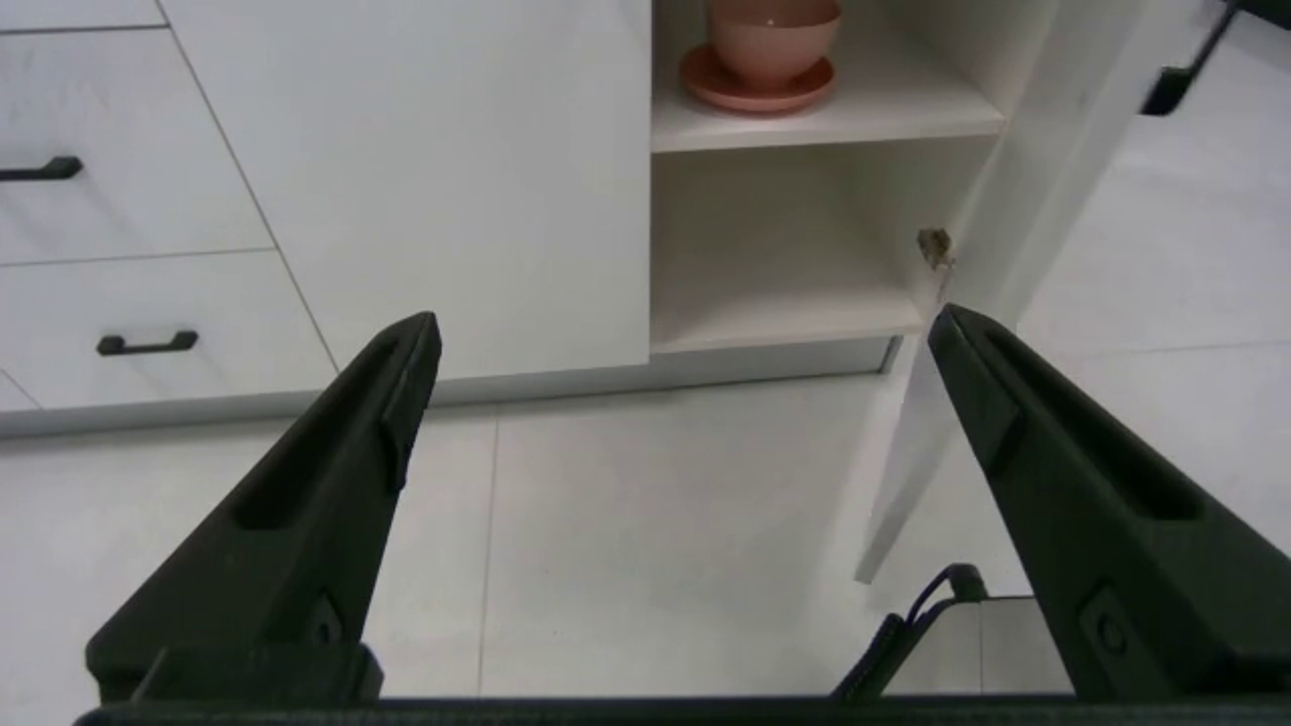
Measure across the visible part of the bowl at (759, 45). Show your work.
Physical span ≈ 12.1 cm
Edge pixels: (713, 45), (830, 45)
Apparent span = 830 − 713 = 117 px
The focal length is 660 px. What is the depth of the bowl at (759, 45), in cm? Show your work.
Depth = focal length × physical span ÷ apparent span = 660 × 12.1 ÷ 117 = 68.3 cm
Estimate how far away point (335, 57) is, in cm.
55.0
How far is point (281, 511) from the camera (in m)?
0.09
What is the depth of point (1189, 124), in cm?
147.4
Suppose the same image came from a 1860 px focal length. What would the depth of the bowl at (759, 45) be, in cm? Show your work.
Depth = focal length × physical span ÷ apparent span = 1860 × 12.1 ÷ 117 = 192.4 cm
